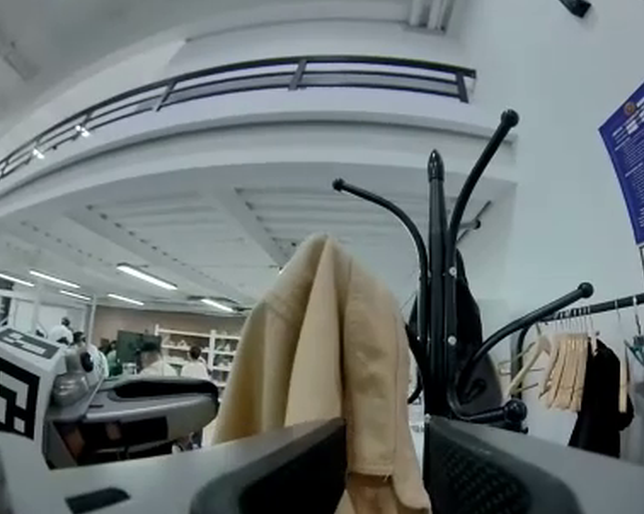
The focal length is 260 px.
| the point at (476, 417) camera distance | 0.20m |
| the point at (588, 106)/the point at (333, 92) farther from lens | the point at (333, 92) |
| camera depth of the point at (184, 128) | 1.56m |
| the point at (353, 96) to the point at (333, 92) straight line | 0.12m |
